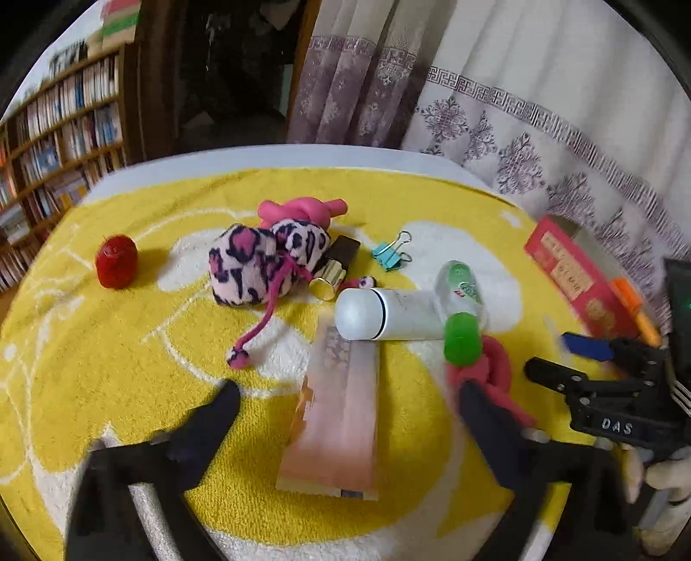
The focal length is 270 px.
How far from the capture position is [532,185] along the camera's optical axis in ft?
1.264

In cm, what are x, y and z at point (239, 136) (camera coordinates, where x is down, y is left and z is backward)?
(-172.1, 113.1, -215.5)

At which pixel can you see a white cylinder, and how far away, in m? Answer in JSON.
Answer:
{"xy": [385, 313], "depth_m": 0.138}

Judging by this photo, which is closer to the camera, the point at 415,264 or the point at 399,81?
the point at 415,264

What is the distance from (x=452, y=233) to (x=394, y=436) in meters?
0.234

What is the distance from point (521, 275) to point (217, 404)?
30.6 centimetres

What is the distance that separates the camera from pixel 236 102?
2.540 m

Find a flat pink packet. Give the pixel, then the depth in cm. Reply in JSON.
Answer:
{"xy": [335, 419], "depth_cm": 11.6}

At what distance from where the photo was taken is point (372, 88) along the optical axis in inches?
19.87

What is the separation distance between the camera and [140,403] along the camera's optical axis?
0.107m

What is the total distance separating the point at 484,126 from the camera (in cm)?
44.1

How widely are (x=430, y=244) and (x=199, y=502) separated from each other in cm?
27.6

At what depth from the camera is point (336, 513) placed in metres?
0.095

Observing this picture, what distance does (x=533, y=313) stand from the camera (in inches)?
8.50

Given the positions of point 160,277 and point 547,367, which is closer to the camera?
point 547,367

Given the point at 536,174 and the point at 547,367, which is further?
the point at 536,174

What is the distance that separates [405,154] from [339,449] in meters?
0.566

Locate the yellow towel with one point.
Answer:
[108, 345]

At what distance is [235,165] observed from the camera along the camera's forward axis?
32.7 cm

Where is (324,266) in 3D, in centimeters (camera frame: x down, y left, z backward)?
(-2.5, 1.7, -17.9)

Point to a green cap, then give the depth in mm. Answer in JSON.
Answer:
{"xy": [463, 341], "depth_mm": 131}
